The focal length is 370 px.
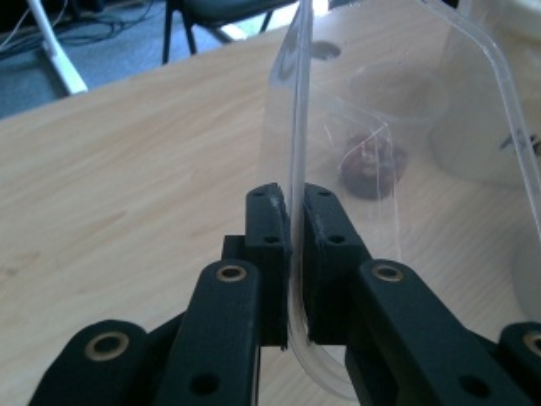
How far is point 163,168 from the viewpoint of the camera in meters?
0.339

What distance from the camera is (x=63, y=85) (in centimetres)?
144.7

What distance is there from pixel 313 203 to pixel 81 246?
24.5cm

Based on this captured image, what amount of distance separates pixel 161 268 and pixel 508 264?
0.261m

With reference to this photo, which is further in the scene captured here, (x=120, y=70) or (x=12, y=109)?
(x=120, y=70)

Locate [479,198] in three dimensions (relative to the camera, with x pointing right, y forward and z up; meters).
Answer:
(0.180, 0.325, 0.004)

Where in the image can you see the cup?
[376, 159]

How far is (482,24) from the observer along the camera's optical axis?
0.268 meters

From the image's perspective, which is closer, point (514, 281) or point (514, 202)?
point (514, 281)

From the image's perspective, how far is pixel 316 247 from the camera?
82mm

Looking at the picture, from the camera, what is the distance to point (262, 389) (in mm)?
222

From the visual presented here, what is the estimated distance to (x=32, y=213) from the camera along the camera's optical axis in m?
0.300

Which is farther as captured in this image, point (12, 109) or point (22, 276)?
point (12, 109)

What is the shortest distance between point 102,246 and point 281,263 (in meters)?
0.243

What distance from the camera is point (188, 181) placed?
32.8 centimetres

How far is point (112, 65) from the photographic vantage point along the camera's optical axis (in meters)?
1.555

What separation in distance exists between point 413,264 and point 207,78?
31.1 centimetres

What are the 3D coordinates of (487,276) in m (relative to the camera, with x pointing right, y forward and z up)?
(0.160, 0.276, -0.054)
